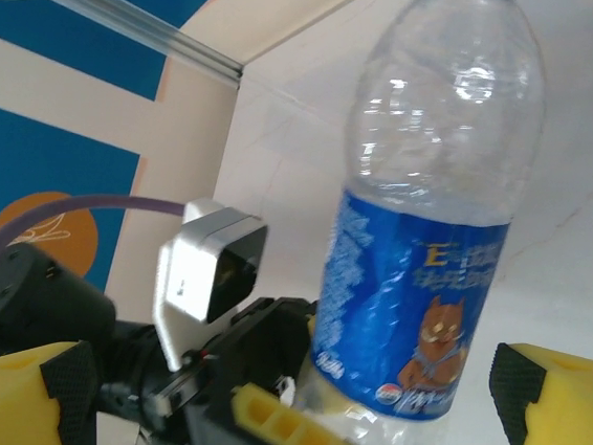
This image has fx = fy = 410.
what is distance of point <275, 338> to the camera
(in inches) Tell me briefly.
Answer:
Point <275, 338> has a depth from the camera of 9.0 in.
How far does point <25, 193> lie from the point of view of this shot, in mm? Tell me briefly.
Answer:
Point <25, 193> has a depth from the camera of 650 mm.
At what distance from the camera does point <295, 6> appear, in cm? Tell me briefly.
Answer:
Point <295, 6> is at a depth of 63.7 cm.
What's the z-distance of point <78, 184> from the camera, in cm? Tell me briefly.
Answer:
Point <78, 184> is at a depth of 69.6 cm.
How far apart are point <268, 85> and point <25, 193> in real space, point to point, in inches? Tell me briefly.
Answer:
The distance from point <268, 85> to point <25, 193> is 17.1 in.
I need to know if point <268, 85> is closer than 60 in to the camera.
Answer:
Yes
